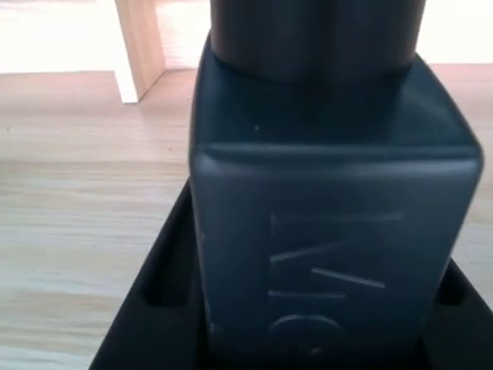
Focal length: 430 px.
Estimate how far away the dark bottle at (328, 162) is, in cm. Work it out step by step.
Real size ≈ 3.6 cm
Opposite edges: (191, 162), (481, 162)
Apparent size = 481 - 191 = 290 px
Depth = focal length × real size / apparent size = 430 × 3.6 / 290 = 5.3 cm
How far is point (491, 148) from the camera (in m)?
0.342
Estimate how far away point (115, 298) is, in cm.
24.4
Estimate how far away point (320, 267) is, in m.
0.061
